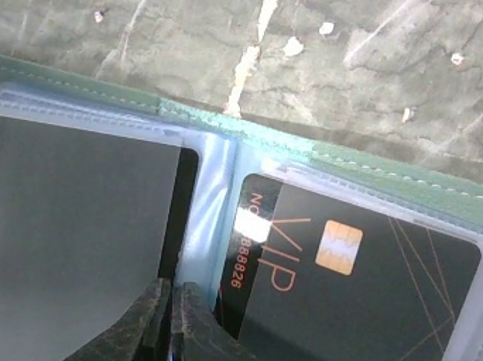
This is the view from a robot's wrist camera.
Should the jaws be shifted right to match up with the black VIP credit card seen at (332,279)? Yep.
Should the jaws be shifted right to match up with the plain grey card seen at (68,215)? Nope.
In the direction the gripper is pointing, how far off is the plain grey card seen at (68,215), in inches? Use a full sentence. The along-axis distance from the fingertips to the plain grey card seen at (68,215) works out to 0.4 inches.
